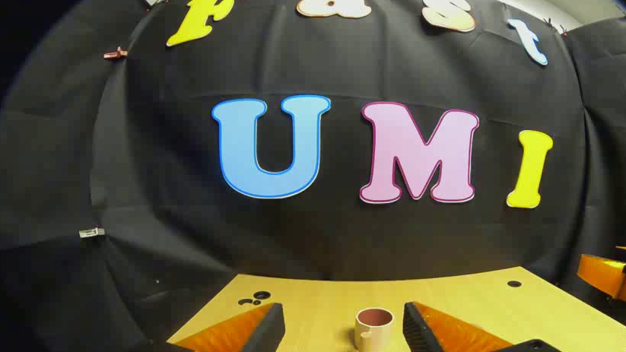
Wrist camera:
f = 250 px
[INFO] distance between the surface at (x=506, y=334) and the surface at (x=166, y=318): 1.002 meters.
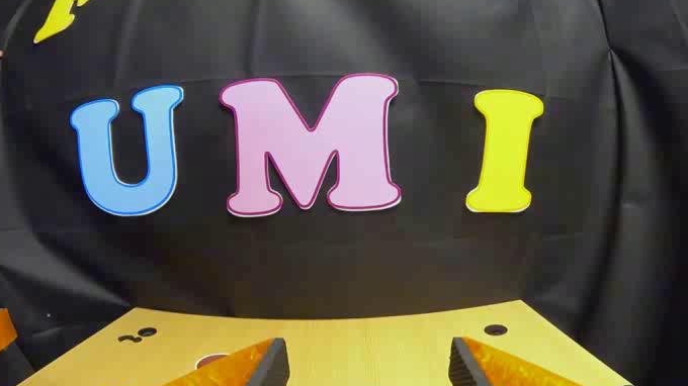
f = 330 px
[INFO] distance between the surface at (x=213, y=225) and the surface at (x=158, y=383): 0.410 meters.
